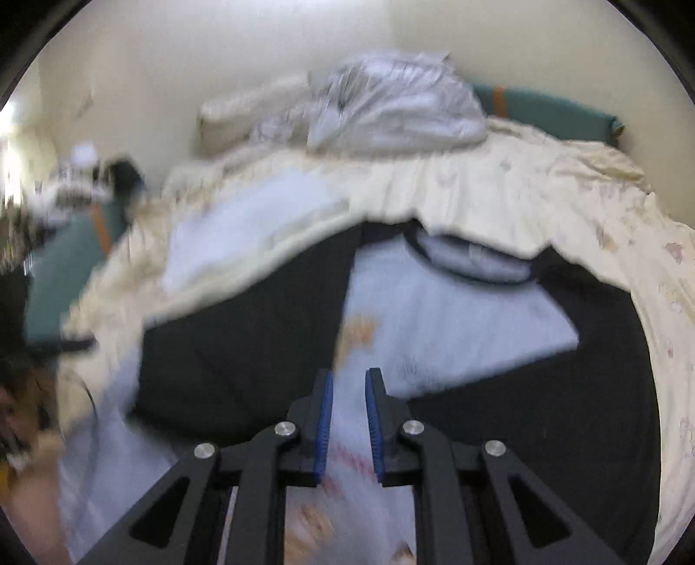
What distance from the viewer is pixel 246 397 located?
21.2cm

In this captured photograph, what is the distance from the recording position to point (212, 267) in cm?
39.1

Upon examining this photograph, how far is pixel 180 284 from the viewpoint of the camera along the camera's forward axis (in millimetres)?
375

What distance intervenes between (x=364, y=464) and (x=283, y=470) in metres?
0.116

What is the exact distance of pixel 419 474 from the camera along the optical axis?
6.1cm

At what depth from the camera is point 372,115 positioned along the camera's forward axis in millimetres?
650

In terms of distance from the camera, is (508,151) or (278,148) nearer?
(508,151)

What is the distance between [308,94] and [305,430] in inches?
58.44

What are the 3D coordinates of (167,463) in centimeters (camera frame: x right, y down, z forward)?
(-16.8, 15.1, 17.4)

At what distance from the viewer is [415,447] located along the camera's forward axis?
6.8cm

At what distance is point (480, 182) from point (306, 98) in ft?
3.649

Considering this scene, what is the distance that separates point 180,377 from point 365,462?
0.213 m

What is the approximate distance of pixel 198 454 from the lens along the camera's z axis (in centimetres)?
6.2

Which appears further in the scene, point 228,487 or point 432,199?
point 432,199

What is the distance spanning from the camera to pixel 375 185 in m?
0.505

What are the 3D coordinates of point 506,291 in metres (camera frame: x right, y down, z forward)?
(0.160, -0.010, 0.234)

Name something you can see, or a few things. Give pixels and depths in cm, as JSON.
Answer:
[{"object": "folded white garment", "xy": [251, 217], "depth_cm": 48.6}]

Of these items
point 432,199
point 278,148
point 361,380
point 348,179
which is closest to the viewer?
point 361,380
